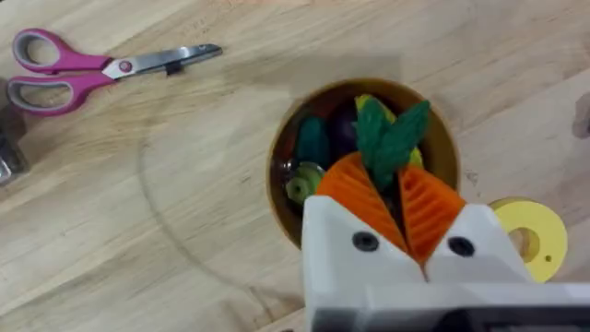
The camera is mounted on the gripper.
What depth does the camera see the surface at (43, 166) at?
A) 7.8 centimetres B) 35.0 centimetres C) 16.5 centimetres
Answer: B)
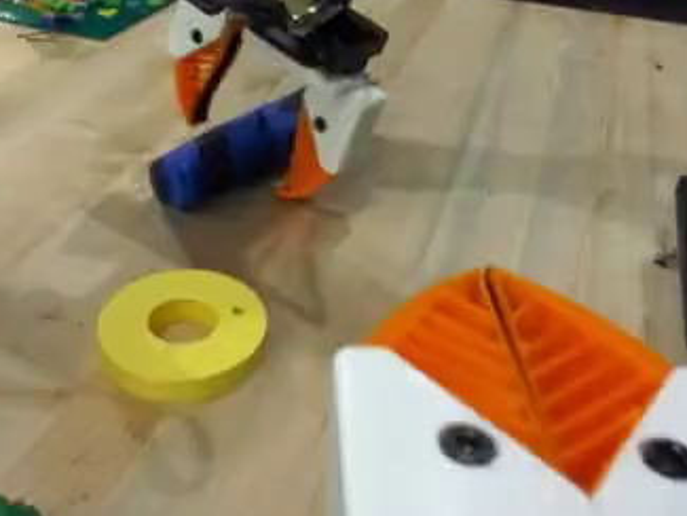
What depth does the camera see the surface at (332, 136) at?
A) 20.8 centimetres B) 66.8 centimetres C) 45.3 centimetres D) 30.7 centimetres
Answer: C)
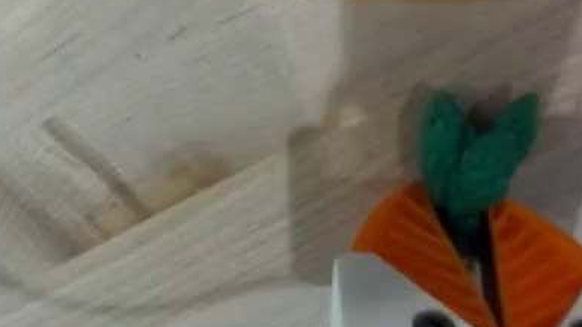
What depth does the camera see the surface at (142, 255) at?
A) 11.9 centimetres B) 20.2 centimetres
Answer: B)
